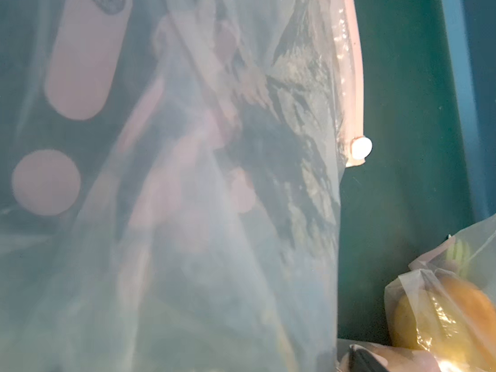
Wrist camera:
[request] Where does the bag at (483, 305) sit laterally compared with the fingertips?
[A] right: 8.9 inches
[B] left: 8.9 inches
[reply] A
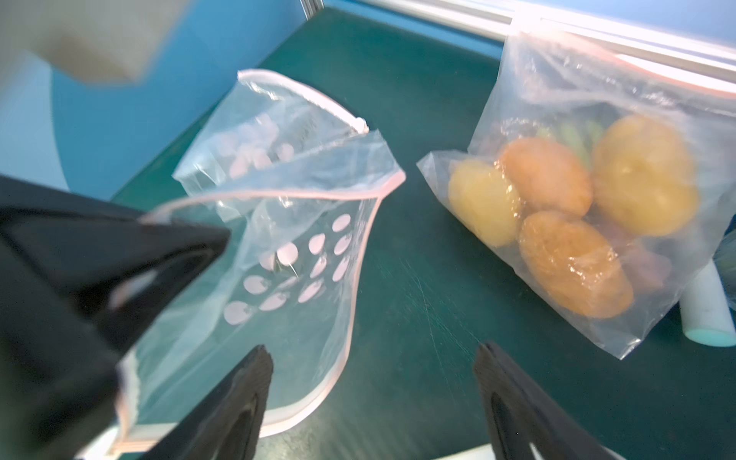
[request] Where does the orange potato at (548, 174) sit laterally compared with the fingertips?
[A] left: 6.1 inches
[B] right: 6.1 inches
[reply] B
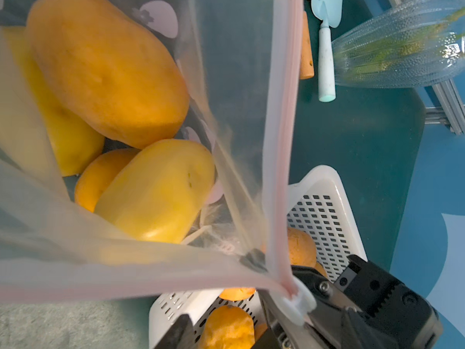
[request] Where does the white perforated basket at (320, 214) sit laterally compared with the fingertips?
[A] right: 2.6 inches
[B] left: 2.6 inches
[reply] A
